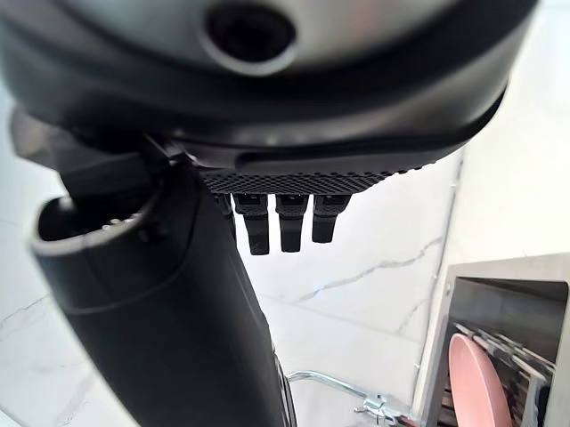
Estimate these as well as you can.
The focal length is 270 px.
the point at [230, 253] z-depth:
6.8 centimeters.
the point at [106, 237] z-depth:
4.7 centimeters.
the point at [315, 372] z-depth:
55.9 centimeters.
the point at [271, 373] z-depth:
8.2 centimeters.
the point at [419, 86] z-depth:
5.5 centimeters.
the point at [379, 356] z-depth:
55.3 centimeters.
